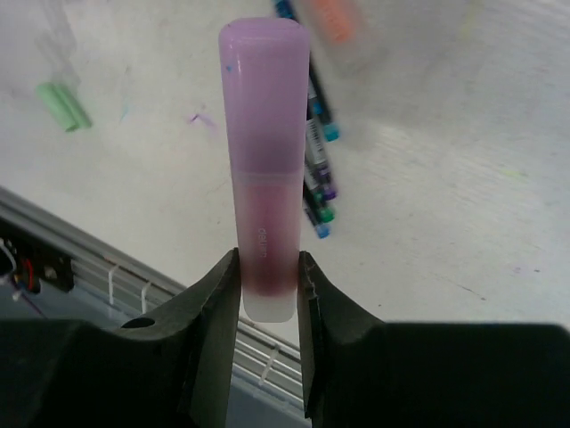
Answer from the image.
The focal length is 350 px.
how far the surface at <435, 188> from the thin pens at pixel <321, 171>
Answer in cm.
7.5 centimetres
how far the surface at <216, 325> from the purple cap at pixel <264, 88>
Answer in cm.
6.2 centimetres
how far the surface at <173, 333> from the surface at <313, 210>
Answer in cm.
20.4 centimetres
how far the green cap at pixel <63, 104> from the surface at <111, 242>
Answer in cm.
15.5 centimetres
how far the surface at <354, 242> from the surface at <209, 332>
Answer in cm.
20.4 centimetres
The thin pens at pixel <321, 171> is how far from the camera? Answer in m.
0.239 metres
